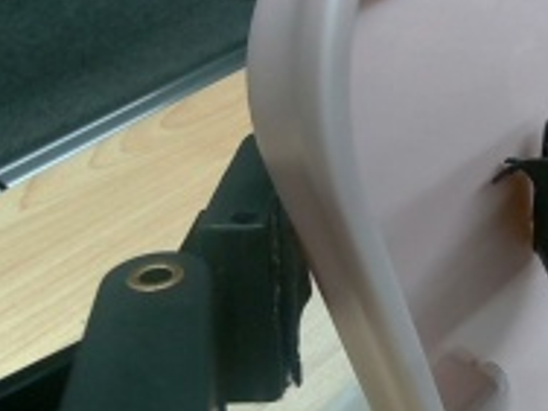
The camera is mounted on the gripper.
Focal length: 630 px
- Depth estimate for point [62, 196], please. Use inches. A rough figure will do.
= 15
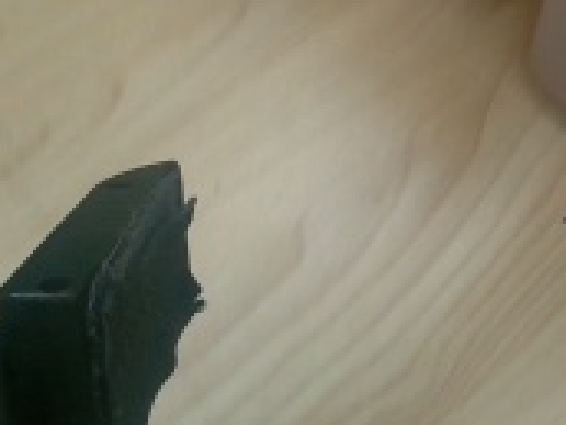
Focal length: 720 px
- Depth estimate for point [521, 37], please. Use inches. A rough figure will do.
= 11
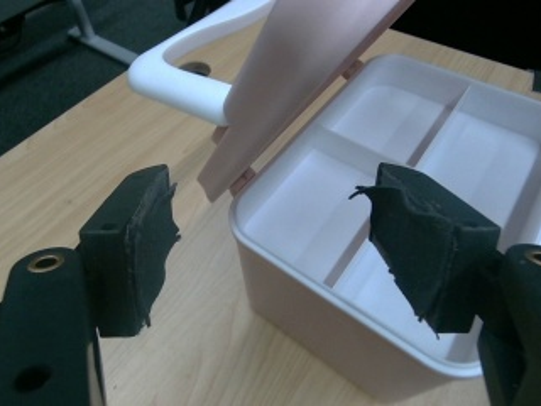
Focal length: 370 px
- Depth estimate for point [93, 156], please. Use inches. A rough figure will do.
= 17
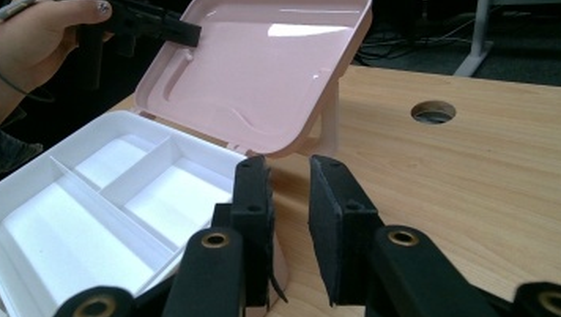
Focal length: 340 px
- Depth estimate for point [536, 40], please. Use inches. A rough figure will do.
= 65
